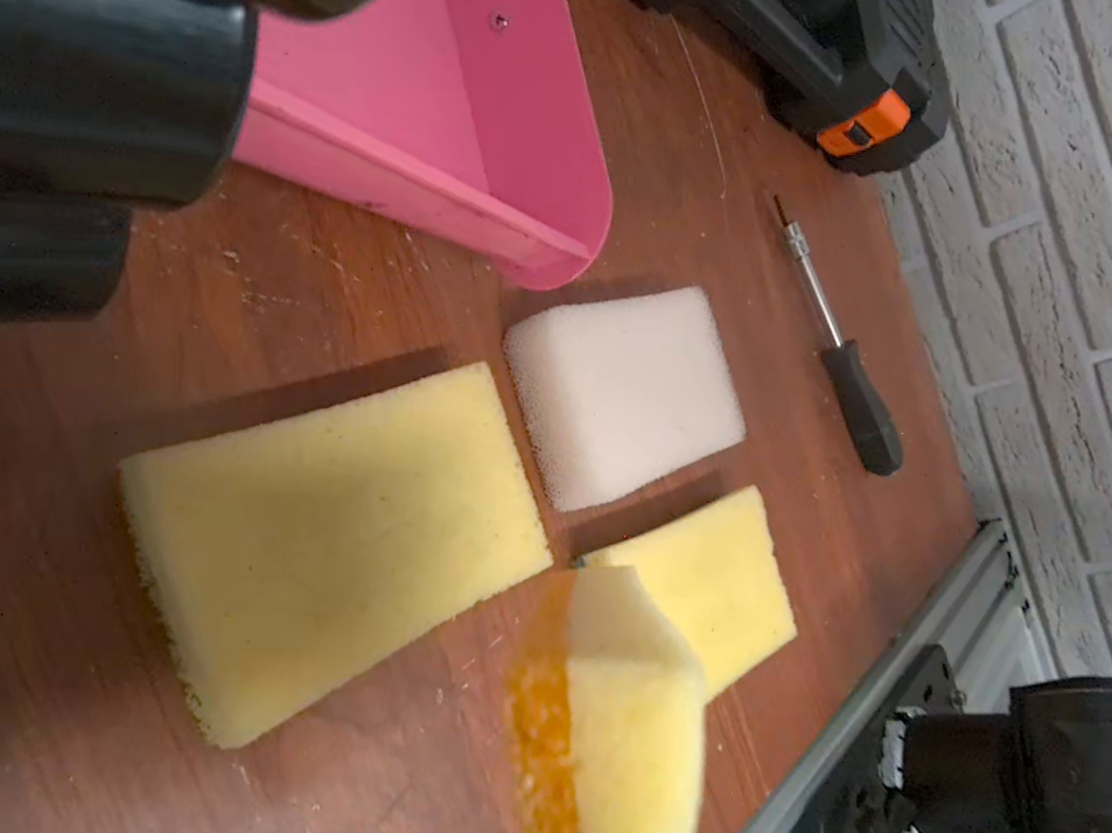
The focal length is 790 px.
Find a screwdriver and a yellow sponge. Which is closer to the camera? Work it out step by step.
Screwdriver: pixel (866, 413), depth ≈ 49.5 cm
Yellow sponge: pixel (322, 530), depth ≈ 21.3 cm
Comparison: 21.3 < 49.5
Closer: yellow sponge
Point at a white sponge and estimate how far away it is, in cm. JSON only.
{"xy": [617, 365], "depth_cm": 30.9}
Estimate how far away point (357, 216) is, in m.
0.263
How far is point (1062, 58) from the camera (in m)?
0.586
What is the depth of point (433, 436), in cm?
24.6
